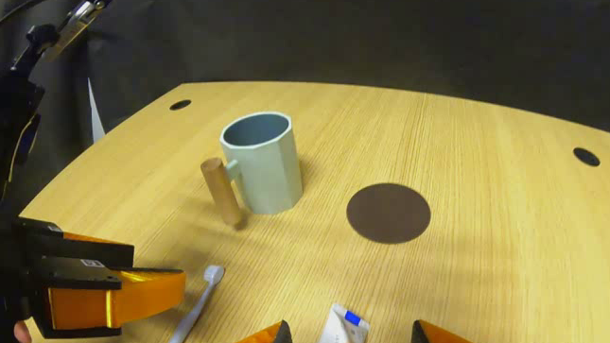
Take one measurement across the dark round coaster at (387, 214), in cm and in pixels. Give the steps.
Physical size ≈ 8.9 cm
Edges: (346, 214), (430, 214)
Size in the image = 430 - 346 = 84 px
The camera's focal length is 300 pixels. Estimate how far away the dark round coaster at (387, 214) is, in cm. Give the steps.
Depth = focal length × physical size / size in the image = 300 × 8.9 / 84 = 31.8 cm
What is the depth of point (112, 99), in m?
0.640
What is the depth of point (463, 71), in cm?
46.8
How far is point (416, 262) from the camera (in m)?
0.268
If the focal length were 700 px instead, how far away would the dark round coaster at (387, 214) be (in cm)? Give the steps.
Depth = focal length × physical size / size in the image = 700 × 8.9 / 84 = 74.2 cm
